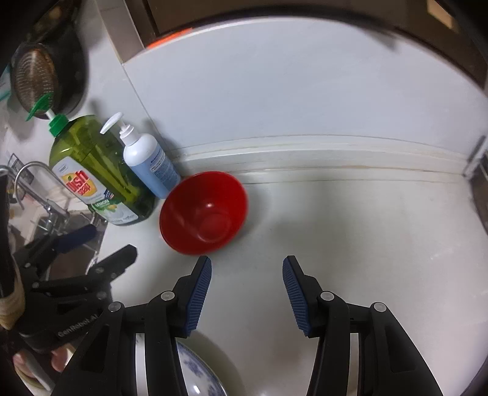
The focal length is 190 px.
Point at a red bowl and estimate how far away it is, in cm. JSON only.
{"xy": [203, 224], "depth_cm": 27.5}
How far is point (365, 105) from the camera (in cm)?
20.7
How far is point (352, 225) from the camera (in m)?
0.249
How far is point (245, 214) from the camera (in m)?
0.213
